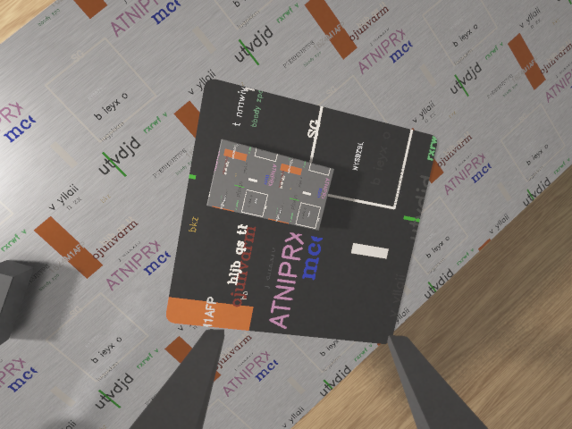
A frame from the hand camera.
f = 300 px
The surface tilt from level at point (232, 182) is 0°.
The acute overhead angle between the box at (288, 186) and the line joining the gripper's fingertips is 12°.
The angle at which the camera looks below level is 78°.
